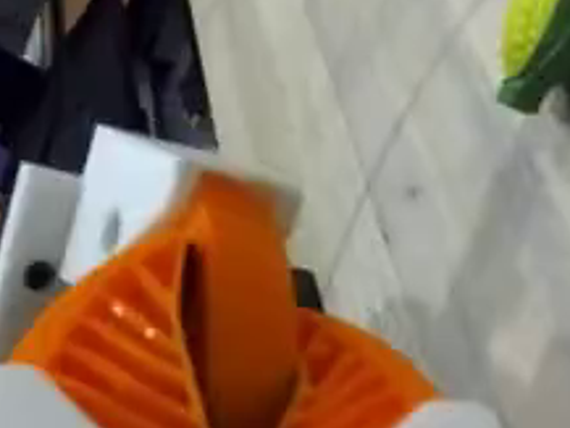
**Question:** Using depth, how far is the surface at (384,232) from the surface at (521,119)?
**Answer:** The segment joining the surface at (384,232) and the surface at (521,119) has a length of 9.7cm.

**Question:** Between the surface at (379,277) and the surface at (124,271), which is at greater depth?
**Answer:** Of the surface at (379,277) and the surface at (124,271), the more distant from the viewpoint is the surface at (379,277).

**Question:** Judging by depth only, is the surface at (384,232) nearer to the viewer than the surface at (521,119)? (Y/N)
**Answer:** N

**Question:** distance camera the surface at (1,185)
**Answer:** From the look of it, the surface at (1,185) is 198.5cm from the camera.

**Question:** Depth of the surface at (537,290) from the viewer?
**Answer:** From the lens, the surface at (537,290) is about 35.0cm away.

**Question:** How far are the surface at (537,290) and the surface at (124,271) from each other?
**Answer:** The segment joining the surface at (537,290) and the surface at (124,271) has a length of 21.1cm.

